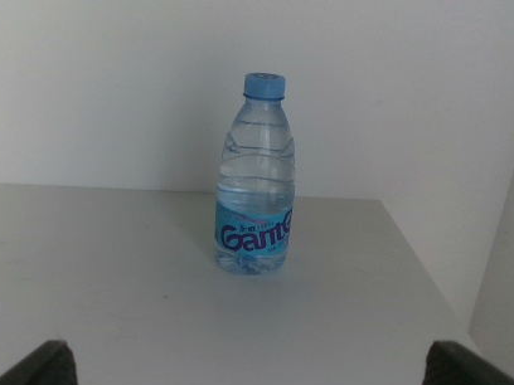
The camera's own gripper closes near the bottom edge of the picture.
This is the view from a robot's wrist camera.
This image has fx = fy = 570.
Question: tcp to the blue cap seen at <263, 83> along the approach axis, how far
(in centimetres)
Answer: Close to 37.0 cm.

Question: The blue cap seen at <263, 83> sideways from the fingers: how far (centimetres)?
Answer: 2.5 cm to the right, more or less.

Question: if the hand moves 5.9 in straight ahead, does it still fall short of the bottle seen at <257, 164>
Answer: yep

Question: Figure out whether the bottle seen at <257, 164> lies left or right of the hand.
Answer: Right.

